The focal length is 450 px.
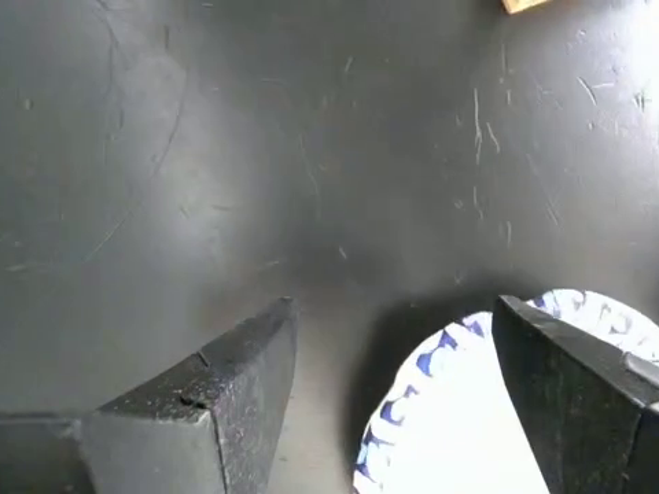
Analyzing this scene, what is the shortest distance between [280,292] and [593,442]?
140 mm

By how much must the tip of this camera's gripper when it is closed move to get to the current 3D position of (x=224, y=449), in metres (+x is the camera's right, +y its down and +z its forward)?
(-0.034, 0.011, -0.042)

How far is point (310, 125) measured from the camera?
0.195 m

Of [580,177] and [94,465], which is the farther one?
[580,177]

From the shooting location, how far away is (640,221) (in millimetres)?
180

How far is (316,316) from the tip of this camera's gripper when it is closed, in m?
0.086

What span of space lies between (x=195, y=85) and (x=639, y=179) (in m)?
0.194

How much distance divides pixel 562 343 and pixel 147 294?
0.557 feet

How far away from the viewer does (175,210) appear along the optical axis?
20.0 cm

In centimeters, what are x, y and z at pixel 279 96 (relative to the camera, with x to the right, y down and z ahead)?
(-2.1, -6.5, 19.8)

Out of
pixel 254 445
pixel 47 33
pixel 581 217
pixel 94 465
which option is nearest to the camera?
pixel 94 465

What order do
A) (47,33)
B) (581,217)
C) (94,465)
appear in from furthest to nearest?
(47,33) > (581,217) > (94,465)

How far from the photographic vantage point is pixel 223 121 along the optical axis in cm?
20.0

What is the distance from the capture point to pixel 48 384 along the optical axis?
200 millimetres

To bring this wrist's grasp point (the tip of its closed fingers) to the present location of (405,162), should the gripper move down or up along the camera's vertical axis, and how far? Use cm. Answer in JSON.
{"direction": "up", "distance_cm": 5.4}

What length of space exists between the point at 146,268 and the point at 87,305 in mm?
29

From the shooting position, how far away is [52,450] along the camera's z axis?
0.038m

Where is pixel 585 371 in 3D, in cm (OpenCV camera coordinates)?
(4.0, 1.9, 6.7)

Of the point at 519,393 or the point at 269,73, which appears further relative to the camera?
the point at 269,73

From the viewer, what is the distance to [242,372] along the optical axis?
7.2 cm

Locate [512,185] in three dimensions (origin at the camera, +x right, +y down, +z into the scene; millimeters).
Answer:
(77, -26, 185)

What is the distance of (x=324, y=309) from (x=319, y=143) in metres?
0.070

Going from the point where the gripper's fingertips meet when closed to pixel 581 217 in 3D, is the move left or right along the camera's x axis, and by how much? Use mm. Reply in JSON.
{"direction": "right", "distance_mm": 86}

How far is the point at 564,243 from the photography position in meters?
0.182

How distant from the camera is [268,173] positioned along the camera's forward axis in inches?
7.73

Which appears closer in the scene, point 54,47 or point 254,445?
point 254,445

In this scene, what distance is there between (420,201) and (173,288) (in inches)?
4.35
